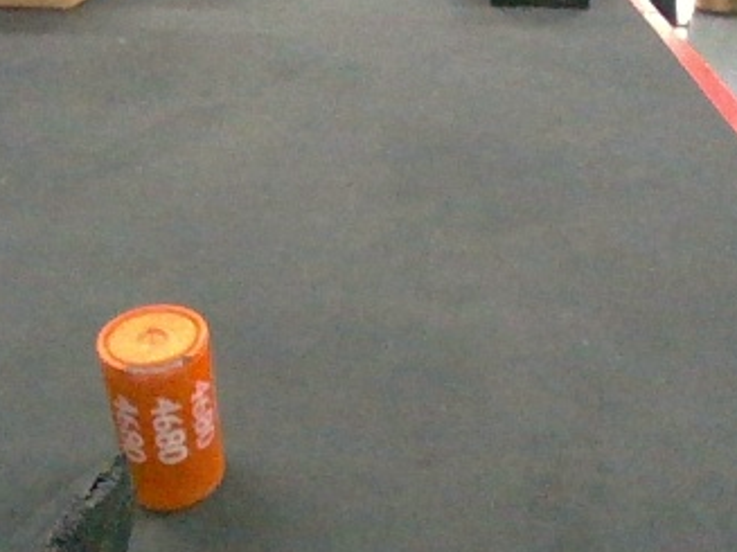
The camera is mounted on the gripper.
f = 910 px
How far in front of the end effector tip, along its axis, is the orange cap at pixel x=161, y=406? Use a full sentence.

The approach depth from the fingertips to the orange cap at pixel x=161, y=406 is about 22.2 cm.

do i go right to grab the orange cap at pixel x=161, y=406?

no

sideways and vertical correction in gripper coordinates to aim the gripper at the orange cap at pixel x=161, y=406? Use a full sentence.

The in-plane displacement from the gripper axis to the orange cap at pixel x=161, y=406 amounts to 10.7 cm to the left and 16.0 cm down.

